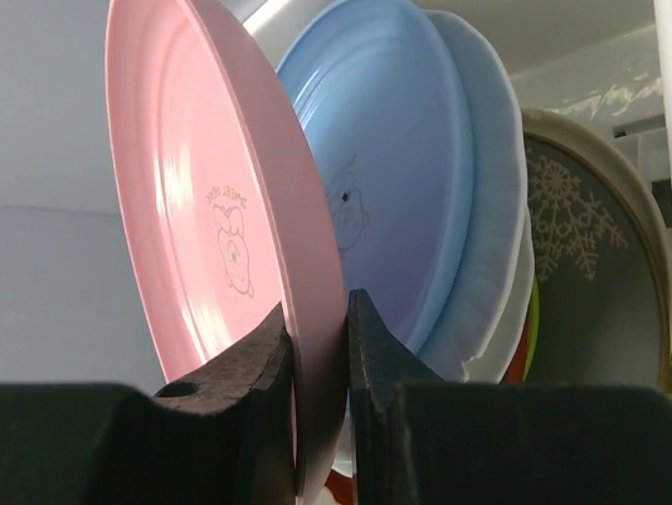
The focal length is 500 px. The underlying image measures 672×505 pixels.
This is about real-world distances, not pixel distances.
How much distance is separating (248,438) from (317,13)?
239 millimetres

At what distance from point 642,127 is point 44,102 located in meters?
0.422

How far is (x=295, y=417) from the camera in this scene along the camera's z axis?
11.0 centimetres

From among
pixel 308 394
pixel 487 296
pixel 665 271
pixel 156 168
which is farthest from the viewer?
pixel 156 168

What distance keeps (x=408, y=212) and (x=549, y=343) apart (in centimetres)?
9.6

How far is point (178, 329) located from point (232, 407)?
0.685ft

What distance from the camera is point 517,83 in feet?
0.987

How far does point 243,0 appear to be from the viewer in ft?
0.875

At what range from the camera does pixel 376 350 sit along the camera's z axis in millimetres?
94

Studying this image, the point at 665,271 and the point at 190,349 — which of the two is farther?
the point at 190,349

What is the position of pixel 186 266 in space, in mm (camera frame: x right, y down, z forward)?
(-75, 7, 250)

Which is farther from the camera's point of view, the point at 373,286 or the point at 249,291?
the point at 373,286

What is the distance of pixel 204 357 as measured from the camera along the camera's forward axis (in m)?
0.251

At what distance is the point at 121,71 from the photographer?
21.4 centimetres

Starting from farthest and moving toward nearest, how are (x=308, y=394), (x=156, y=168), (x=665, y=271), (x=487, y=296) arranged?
(x=156, y=168) → (x=665, y=271) → (x=487, y=296) → (x=308, y=394)

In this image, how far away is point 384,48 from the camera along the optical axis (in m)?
0.213

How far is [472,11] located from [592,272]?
143 millimetres

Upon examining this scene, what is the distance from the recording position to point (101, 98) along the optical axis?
391 mm

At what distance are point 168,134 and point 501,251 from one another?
6.28 inches

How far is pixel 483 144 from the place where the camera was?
0.525 feet

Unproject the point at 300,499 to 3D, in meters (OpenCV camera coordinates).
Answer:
(-0.008, 0.056, 0.113)

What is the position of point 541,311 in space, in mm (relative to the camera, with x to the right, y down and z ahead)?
(99, 28, 236)

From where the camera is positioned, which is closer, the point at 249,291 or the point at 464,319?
the point at 464,319
